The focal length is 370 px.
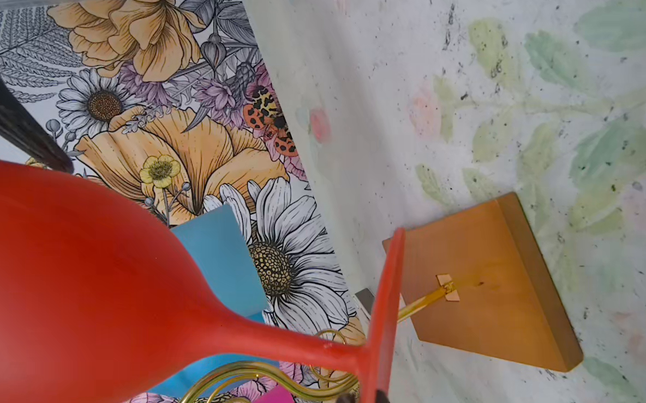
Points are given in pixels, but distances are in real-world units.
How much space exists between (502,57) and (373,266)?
0.370 meters

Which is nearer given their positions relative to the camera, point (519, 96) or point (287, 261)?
point (519, 96)

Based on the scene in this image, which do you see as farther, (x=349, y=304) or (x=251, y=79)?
(x=251, y=79)

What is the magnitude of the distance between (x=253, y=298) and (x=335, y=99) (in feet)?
1.003

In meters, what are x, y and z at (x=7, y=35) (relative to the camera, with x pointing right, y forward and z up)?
(-0.531, 0.694, 0.264)

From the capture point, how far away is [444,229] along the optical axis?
1.028 feet

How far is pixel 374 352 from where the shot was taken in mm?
89

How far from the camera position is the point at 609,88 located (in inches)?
6.92

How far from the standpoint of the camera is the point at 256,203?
72.8 cm

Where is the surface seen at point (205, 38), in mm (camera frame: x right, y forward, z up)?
(-231, 775, 305)

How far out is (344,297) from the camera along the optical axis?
0.727 metres

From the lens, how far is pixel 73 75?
70.4 centimetres

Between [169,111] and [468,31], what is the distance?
0.615 metres

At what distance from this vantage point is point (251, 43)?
0.797 m

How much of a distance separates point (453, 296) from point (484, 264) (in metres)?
0.068

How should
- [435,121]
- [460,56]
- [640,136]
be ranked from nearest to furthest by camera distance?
[640,136] → [460,56] → [435,121]

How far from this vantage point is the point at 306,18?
1.656 ft

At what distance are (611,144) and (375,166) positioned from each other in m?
0.283

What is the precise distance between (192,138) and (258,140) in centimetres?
11.9

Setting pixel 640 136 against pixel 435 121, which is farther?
pixel 435 121

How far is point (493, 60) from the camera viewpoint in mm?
239

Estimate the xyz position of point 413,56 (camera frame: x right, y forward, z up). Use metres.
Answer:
(0.081, 0.318, 0.119)

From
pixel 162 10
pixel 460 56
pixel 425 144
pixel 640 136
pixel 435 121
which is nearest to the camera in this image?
pixel 640 136
